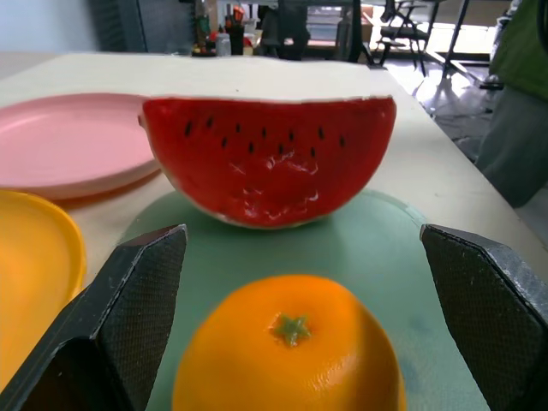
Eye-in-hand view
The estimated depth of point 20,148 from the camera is 11.9 inches.
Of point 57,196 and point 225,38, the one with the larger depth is point 225,38.
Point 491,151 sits 36.2 inches from the camera.
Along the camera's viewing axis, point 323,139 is 8.2 inches out.
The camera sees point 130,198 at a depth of 9.9 inches.
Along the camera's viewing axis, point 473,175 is 12.0 inches out.
